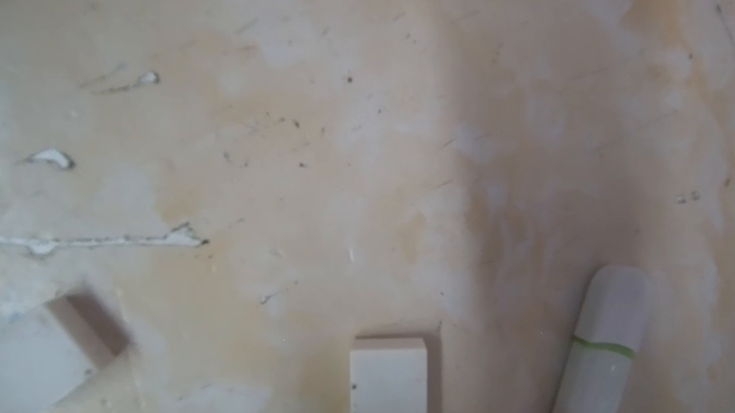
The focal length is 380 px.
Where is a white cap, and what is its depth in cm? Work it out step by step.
Location: (615, 311)
Edges: (605, 343), (629, 267)
Size in the image = sqrt((629 - 605)^2 + (343 - 267)^2) = 80 px
True size ≈ 2.1 cm
Distance = focal length * true size / size in the image = 380 * 2.1 / 80 = 10.0 cm
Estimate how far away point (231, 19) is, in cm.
8.1
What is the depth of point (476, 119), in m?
0.097
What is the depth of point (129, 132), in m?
0.078
